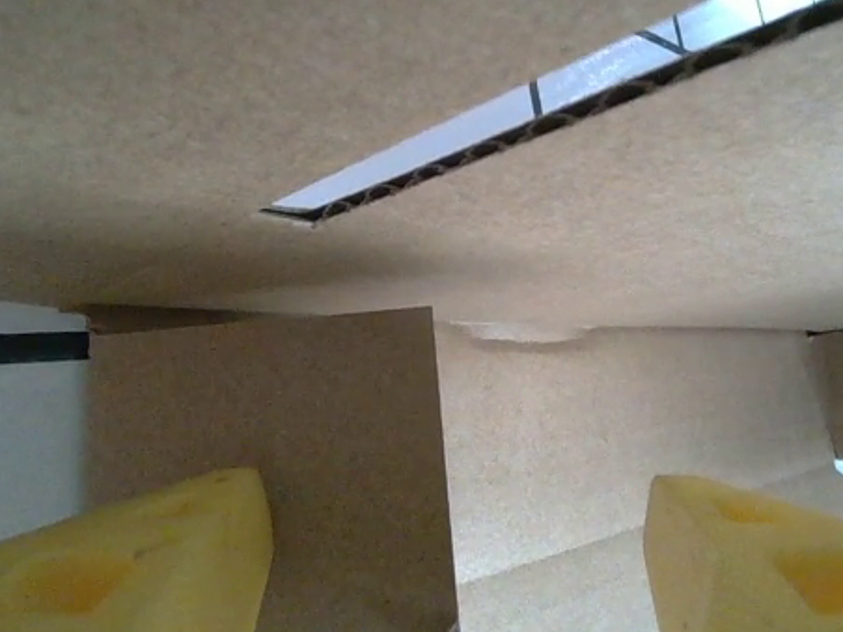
Along the camera's viewing axis, the brown corrugated cardboard sheet at (325, 403) is 10 centimeters out.
I need to move sideways to line up with the brown corrugated cardboard sheet at (325, 403), and the move is 2 centimeters to the left.
